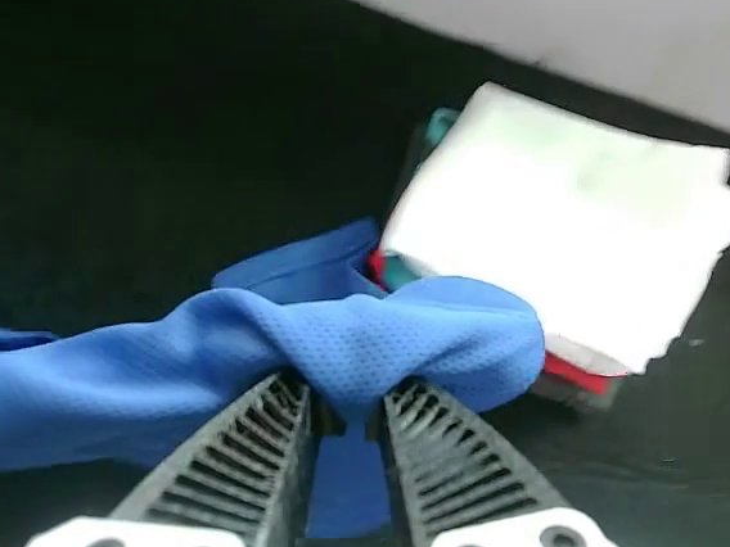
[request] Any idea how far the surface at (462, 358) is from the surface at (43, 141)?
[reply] That's roughly 335 millimetres.
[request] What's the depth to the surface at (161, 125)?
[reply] 382 millimetres or so.
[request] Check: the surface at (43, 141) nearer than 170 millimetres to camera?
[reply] no
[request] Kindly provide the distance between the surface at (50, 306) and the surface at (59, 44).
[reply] 184 millimetres
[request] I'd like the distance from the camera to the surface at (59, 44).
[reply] Close to 389 millimetres.
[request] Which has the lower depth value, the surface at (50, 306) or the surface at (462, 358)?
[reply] The surface at (462, 358) is in front.
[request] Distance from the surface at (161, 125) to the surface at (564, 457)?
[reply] Around 328 millimetres, point to point.
